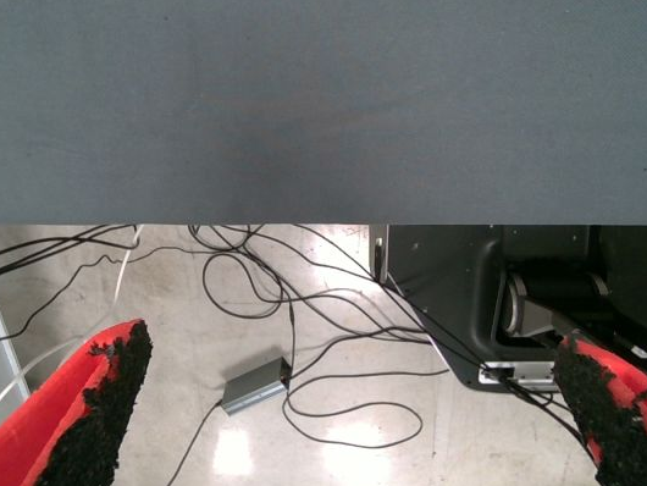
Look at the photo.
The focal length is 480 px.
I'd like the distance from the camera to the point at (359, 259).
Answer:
1.360 m
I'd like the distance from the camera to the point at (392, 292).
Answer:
1.027 m
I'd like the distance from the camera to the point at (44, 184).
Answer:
0.253 m
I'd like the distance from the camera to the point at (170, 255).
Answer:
1.365 m
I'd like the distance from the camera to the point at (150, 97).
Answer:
0.233 m
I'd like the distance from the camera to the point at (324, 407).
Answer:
1.615 m
